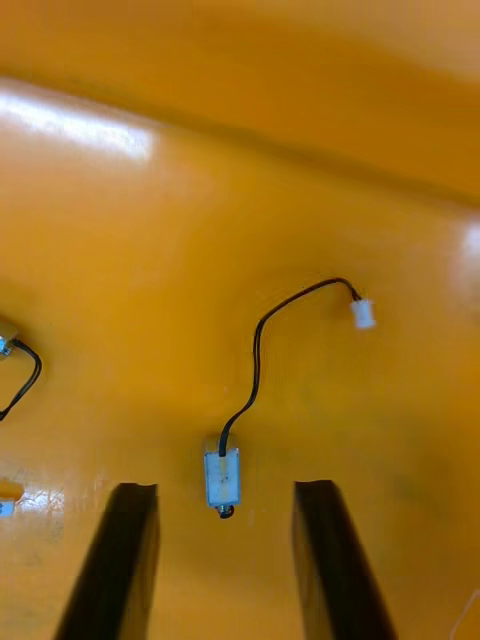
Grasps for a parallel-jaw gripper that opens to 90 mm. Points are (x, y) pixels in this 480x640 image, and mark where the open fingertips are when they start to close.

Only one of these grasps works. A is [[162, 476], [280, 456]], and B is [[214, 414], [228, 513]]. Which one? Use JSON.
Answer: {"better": "A", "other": "slips"}

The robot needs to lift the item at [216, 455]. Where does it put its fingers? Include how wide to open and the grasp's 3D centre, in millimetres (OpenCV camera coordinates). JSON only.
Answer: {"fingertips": [[172, 478], [268, 475]], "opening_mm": 33, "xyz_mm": [-3, 57, 134]}

